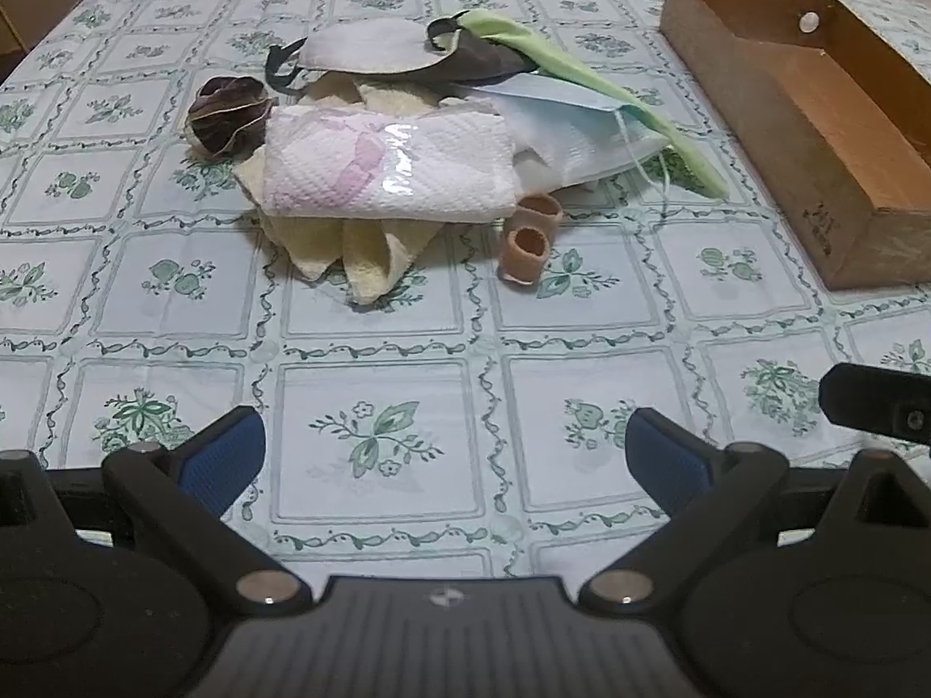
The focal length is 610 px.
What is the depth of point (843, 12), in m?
0.493
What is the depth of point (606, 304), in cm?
29.7
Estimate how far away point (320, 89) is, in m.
0.374
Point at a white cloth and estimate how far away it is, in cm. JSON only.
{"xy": [442, 165], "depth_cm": 28.4}
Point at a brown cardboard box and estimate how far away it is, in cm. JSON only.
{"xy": [886, 183], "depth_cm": 38.4}
